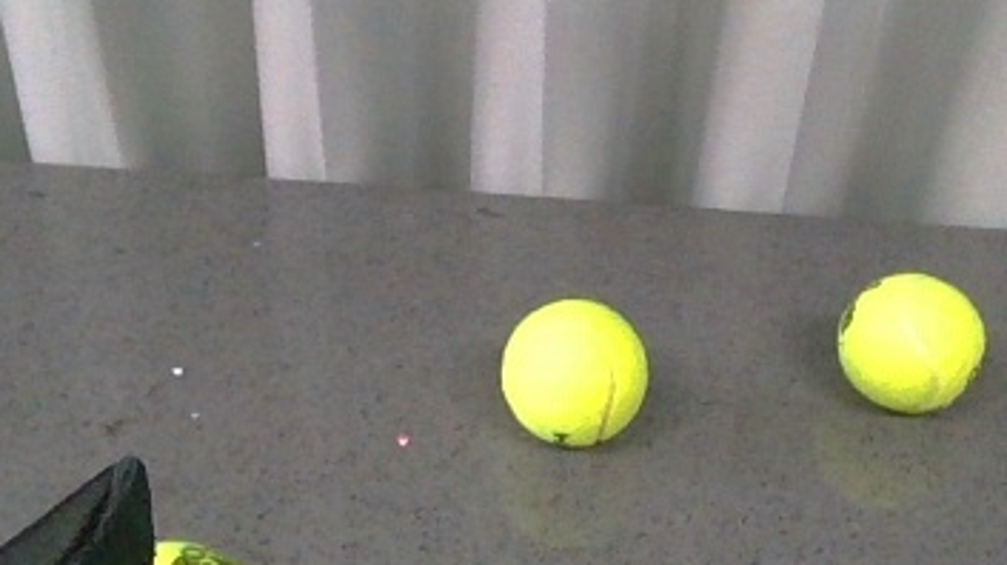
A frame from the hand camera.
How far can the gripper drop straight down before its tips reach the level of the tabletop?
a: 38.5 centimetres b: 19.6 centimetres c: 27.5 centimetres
c

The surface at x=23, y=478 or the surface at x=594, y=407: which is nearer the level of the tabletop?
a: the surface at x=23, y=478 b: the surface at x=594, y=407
a

